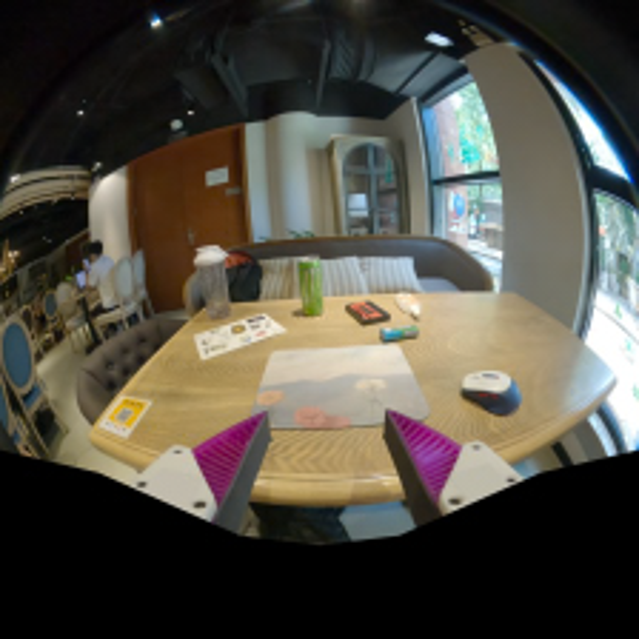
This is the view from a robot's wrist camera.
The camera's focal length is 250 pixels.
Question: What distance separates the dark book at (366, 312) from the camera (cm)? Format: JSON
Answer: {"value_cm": 63.2}

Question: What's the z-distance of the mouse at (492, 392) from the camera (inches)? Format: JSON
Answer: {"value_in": 11.4}

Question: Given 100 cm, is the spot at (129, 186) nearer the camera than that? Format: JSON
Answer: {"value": false}

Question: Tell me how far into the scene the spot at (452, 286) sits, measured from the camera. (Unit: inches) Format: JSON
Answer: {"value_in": 54.0}

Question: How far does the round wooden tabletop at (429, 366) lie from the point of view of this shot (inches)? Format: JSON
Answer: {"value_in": 16.4}

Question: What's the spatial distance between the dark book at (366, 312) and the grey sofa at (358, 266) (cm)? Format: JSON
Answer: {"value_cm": 95.4}

